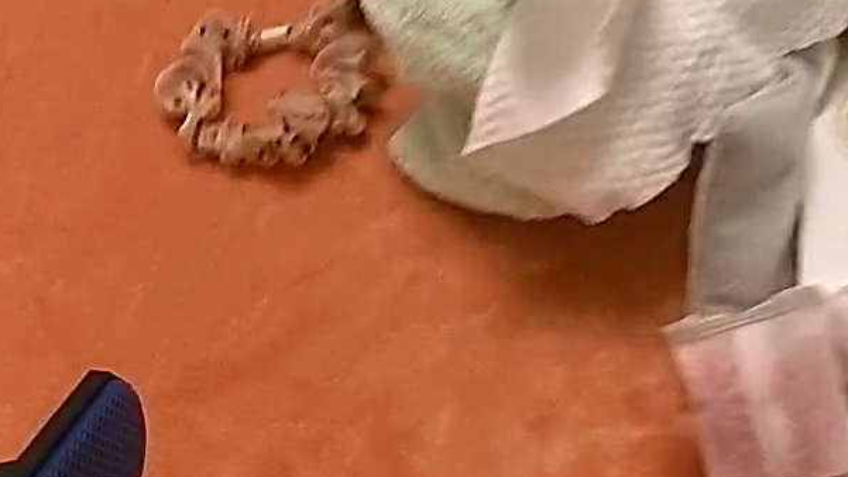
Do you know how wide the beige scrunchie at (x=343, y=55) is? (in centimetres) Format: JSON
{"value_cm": 7.7}
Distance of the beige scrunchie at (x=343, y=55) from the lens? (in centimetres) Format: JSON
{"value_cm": 29.8}
